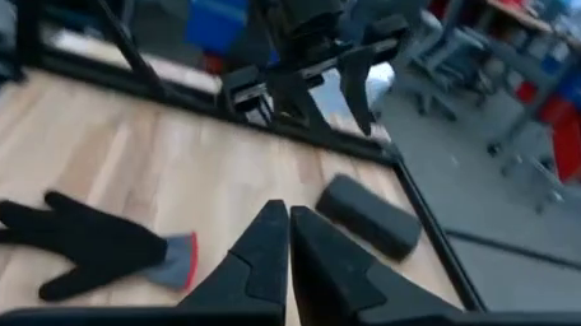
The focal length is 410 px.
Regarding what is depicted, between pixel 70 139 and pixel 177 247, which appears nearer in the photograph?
pixel 177 247

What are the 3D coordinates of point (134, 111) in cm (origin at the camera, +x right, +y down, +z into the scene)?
(-26.9, -8.9, 68.1)

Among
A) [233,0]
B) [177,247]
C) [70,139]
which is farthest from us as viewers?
[233,0]

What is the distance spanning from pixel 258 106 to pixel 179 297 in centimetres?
22.3

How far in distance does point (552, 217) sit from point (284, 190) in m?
2.925

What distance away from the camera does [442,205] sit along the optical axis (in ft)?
8.215

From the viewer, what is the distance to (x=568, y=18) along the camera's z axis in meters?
3.140

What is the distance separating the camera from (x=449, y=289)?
640mm

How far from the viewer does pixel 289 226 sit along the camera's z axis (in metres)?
0.093

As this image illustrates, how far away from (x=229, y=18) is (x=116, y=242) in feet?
5.811

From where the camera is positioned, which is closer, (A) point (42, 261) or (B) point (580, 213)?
(A) point (42, 261)

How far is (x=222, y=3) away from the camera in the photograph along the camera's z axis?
2059mm

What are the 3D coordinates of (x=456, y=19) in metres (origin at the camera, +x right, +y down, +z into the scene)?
(1.372, -1.196, 3.518)

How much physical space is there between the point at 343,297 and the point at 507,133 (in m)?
3.782

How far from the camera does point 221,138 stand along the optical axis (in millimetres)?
721

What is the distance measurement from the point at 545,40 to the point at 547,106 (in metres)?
0.627

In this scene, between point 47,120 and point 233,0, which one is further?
point 233,0

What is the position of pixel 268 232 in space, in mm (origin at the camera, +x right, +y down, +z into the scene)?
(-5, 14, 86)

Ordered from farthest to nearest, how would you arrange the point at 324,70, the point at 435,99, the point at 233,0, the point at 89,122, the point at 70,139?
1. the point at 435,99
2. the point at 233,0
3. the point at 89,122
4. the point at 70,139
5. the point at 324,70

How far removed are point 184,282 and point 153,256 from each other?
1.78 inches

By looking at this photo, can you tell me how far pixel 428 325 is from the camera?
0.143 feet

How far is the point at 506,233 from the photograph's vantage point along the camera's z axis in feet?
8.325

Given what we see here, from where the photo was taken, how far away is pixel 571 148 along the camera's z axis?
2942mm
